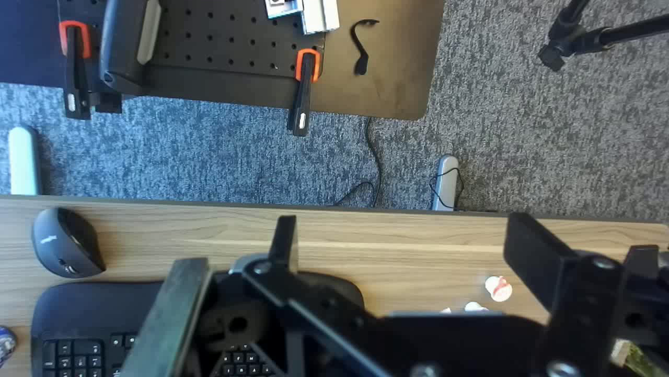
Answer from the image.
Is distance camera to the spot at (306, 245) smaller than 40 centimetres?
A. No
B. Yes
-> A.
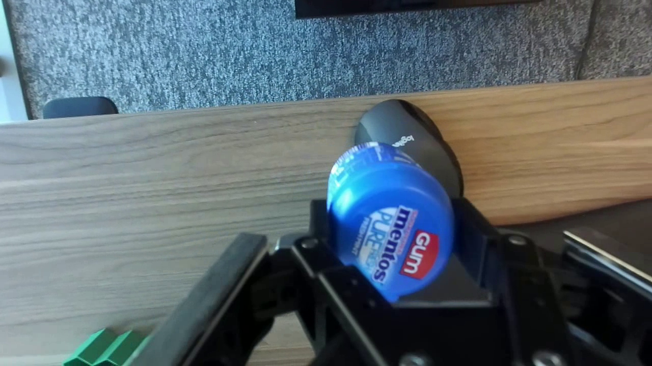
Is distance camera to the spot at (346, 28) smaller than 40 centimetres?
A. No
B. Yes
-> A.
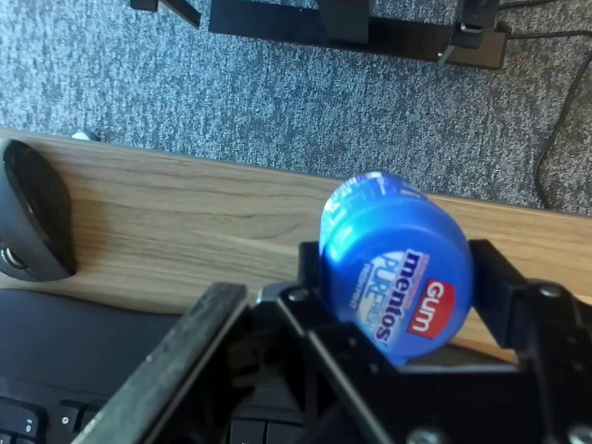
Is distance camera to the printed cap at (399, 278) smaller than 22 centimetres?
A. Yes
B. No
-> A.
